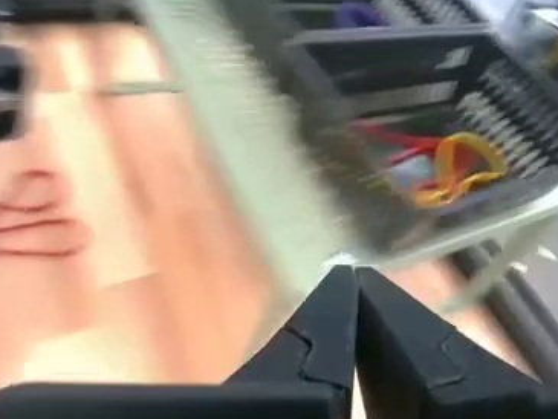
Q: Compute the depth of the point at 347,42 in camera coordinates. Use inches. Round it.
A: 10
Q: Range to the point at 283,101 (inches)? Round it.
A: 11
Q: What's the depth of the point at 259,162 in this frame (inches)? Round it.
A: 10
Q: Which is the more faraway one, the point at 309,363 or the point at 335,298?
A: point at 335,298
Q: How far is the point at 171,306 from where the picture was taken (inches)? Round it.
A: 14
